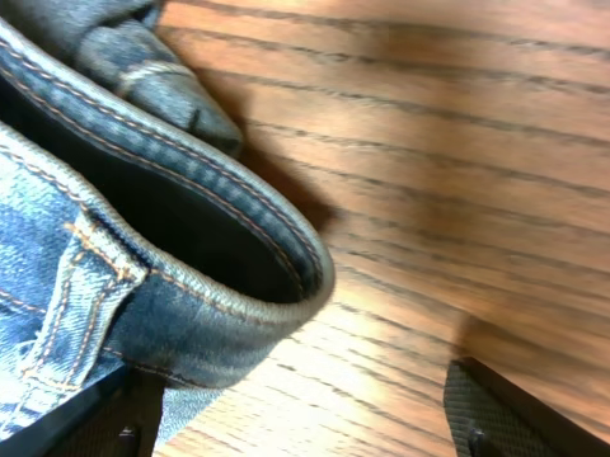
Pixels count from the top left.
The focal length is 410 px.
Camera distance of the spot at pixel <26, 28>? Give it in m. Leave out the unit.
0.086
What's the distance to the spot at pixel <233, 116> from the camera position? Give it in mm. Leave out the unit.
95
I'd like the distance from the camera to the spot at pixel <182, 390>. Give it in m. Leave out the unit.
0.093
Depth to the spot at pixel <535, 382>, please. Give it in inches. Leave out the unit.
3.9
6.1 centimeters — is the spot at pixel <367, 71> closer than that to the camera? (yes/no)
No
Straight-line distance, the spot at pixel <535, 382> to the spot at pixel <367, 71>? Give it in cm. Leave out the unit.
8.3
